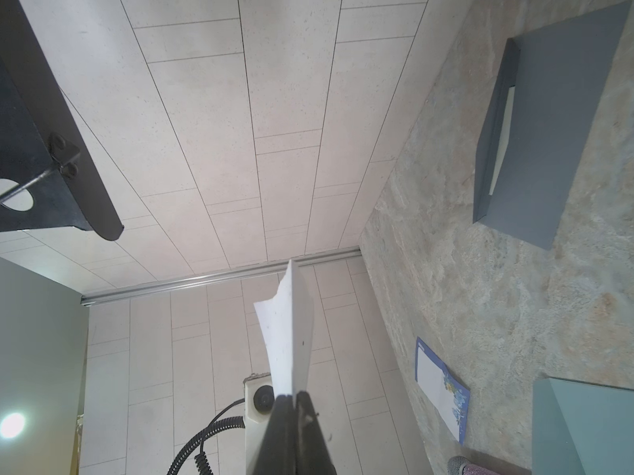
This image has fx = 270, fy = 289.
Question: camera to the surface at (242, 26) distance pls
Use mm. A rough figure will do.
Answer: 350 millimeters

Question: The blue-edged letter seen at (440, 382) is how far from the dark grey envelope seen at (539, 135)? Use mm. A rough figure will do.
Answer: 470 millimeters

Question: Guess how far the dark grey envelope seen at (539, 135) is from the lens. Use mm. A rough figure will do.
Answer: 350 millimeters

